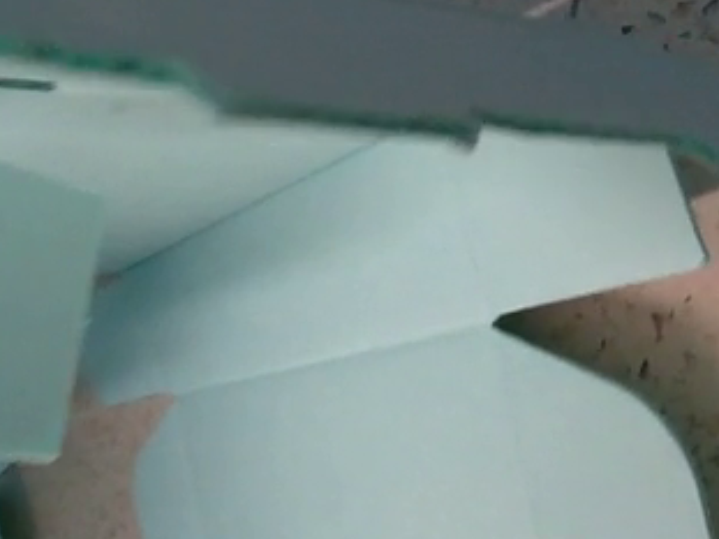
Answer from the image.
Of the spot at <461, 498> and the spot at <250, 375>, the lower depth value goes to the spot at <461, 498>.
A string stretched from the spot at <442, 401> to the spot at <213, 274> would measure 79 millimeters.
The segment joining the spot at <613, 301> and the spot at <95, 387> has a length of 206 millimeters.
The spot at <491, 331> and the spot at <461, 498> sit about 38 millimeters from each other.
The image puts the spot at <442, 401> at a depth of 189 millimeters.
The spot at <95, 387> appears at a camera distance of 313 millimeters.
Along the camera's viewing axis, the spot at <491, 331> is 176 millimeters out.
